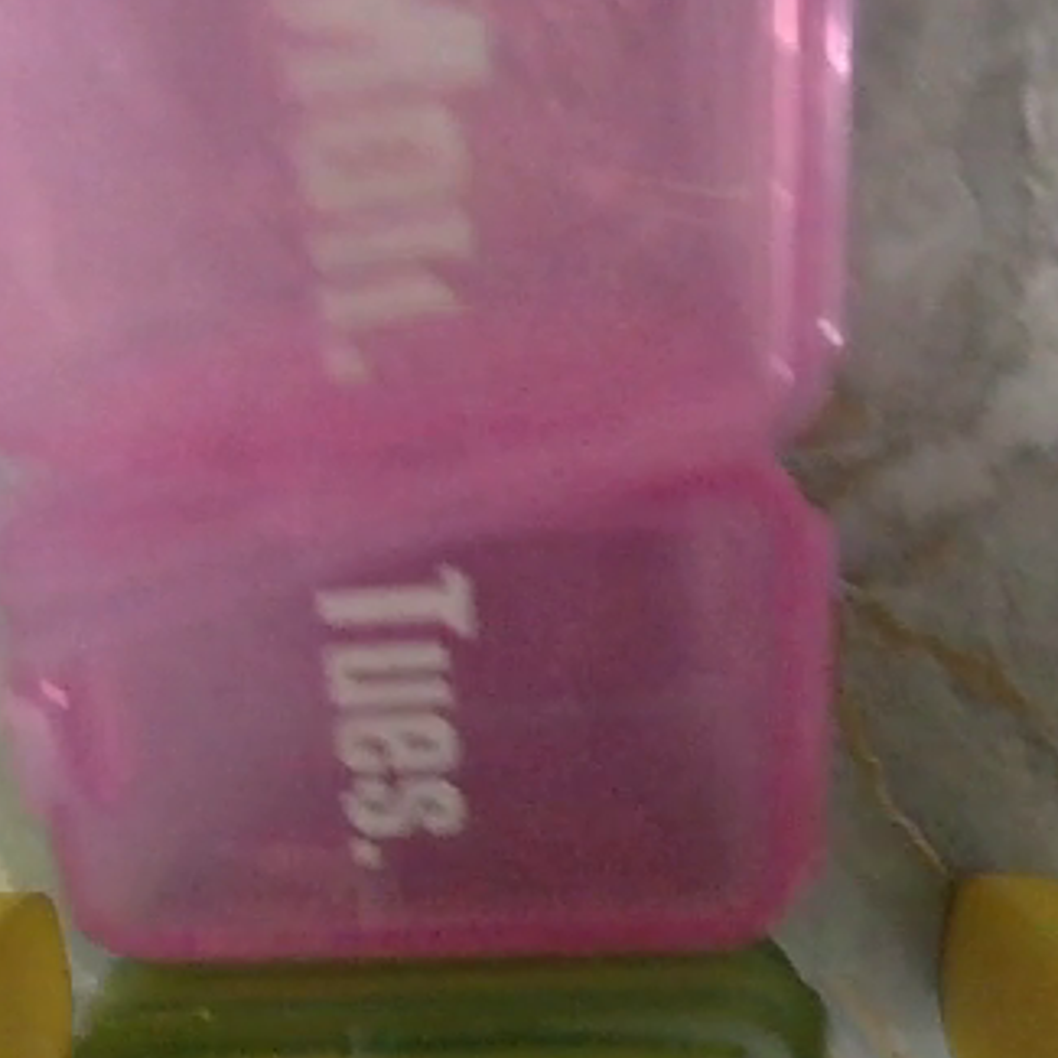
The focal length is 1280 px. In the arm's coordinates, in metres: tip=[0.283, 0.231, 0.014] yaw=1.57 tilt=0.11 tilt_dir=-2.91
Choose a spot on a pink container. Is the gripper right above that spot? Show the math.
Pink container: at (535, 740)
Spot straight below the gripper: (507, 945)
Error right in the picture ~ 0.002 m
Error up in the picture ~ 0.027 m
Picture right, in the arm's axes = (cos(yaw), sin(yaw)) = (cos(1.57), sin(1.57)) = (0.001, 1.000)
Picture up, in the arm's axes = (-sin(yaw), cos(yaw)) = (-1.000, 0.001)
Move = error right * picture right + error up * picture up = 0.002 * (0.001, 1.000) + 0.027 * (-1.000, 0.001) = (-0.027, 0.002) m
New position = tip + move = (0.283, 0.231) + (-0.027, 0.002) = (0.256, 0.233) m
Length of the move = sqrt((-0.027)**2 + 0.002**2) = 0.027 m
Lined up (within 0.02 m)? 0.027 >= 0.02, so no
